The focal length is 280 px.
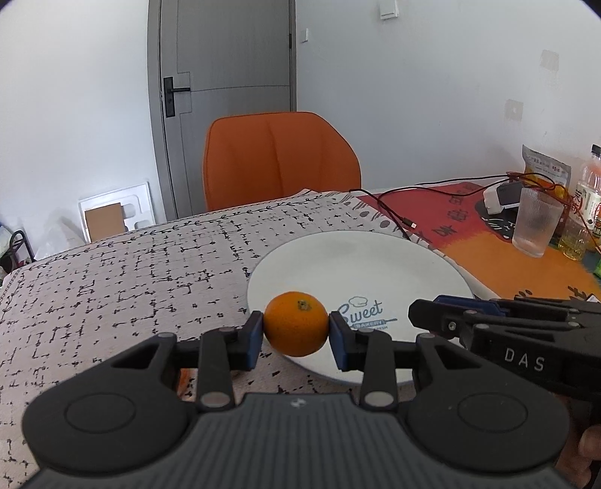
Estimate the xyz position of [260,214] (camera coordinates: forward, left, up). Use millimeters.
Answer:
(461, 63, 62)

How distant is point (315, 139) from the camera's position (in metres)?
0.79

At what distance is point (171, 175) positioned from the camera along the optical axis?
4.796 ft

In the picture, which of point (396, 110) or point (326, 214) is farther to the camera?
point (396, 110)

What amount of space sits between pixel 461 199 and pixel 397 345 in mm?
601

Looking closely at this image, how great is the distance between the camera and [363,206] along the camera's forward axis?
46.7 centimetres

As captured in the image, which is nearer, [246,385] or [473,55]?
[246,385]

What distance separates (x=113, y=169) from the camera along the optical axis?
128.3 cm

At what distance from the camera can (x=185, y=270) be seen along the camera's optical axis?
1.042ft

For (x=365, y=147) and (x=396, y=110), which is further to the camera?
(x=365, y=147)

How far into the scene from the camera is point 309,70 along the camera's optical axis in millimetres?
1367

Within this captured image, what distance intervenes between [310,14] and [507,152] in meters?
1.32

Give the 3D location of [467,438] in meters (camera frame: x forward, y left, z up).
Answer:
(0.040, -0.035, -0.039)

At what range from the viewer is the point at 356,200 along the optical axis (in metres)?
0.49

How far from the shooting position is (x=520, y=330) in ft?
0.28

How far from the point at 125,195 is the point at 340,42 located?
141.3 centimetres

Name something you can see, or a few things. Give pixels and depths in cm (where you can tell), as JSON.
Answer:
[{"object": "white plate", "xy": [357, 259], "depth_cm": 31.1}, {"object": "glass", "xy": [535, 222]}, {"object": "patterned cloth", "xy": [131, 271], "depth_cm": 31.4}, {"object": "orange chair", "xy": [280, 158], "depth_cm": 77.4}]

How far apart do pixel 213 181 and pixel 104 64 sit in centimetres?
125.6
